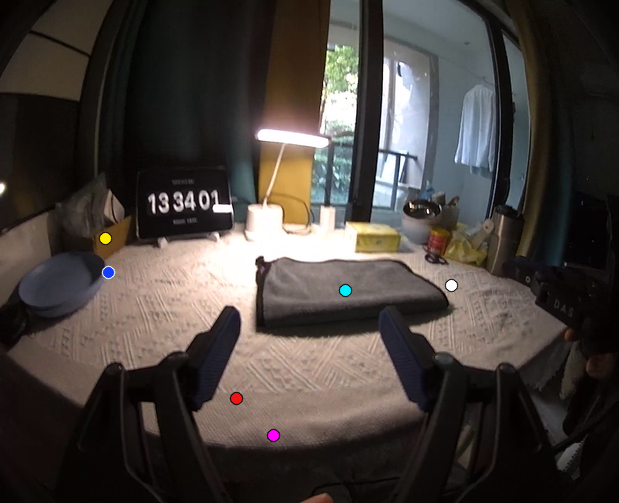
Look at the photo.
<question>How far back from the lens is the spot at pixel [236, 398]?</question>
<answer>It's about 7.0 in away.</answer>
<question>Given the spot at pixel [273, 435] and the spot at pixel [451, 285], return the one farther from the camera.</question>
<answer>The spot at pixel [451, 285] is the farther one.</answer>
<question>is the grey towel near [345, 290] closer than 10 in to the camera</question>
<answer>Nope</answer>
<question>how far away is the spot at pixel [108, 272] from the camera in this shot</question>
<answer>It's about 12.9 in away.</answer>
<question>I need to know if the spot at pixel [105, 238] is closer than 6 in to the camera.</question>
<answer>Nope</answer>
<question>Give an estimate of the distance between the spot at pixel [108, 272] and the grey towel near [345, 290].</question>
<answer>roughly 17.2 in</answer>
